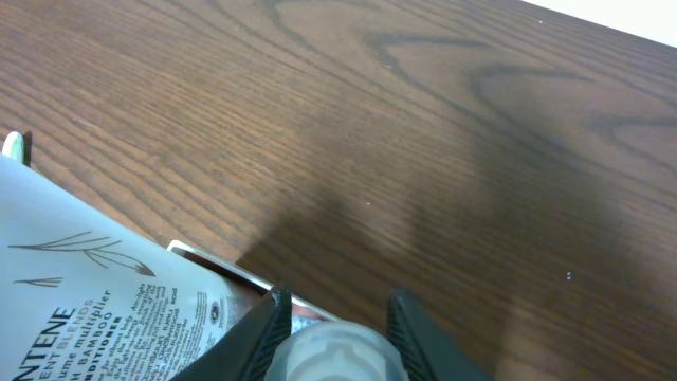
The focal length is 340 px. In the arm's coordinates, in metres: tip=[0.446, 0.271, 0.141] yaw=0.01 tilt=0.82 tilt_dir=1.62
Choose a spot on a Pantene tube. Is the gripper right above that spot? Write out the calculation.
Pantene tube: pixel (116, 310)
Going straight down, the gripper lands at: (334, 314)
Error right in the picture ≈ -0.054 m
Error up in the picture ≈ 0.001 m
Picture right, in the arm's axes = (cos(yaw), sin(yaw)) = (cos(0.01), sin(0.01)) = (1.000, 0.010)
Picture up, in the arm's axes = (-sin(yaw), cos(yaw)) = (-0.010, 1.000)
Move = error right × picture right + error up × picture up = -0.054 × (1.000, 0.010) + 0.001 × (-0.010, 1.000) = (-0.054, 0.000) m
Target = tip + move = (0.446, 0.271) + (-0.054, 0.000) = (0.392, 0.271) m
Length of the move = √((-0.054)² + 0.000²) = 0.054 m
Lined up (within 0.02 m)? 0.054 ≥ 0.02, so no
